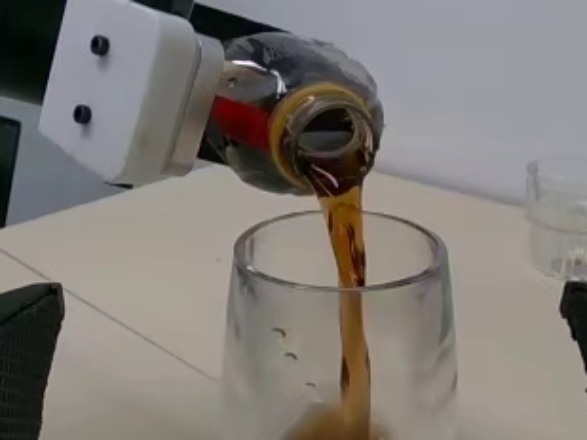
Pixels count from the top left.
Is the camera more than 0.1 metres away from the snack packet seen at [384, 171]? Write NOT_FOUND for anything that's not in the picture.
NOT_FOUND
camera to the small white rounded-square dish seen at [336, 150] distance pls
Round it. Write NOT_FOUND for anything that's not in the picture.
NOT_FOUND
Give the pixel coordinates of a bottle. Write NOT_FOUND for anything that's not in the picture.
[289, 122]
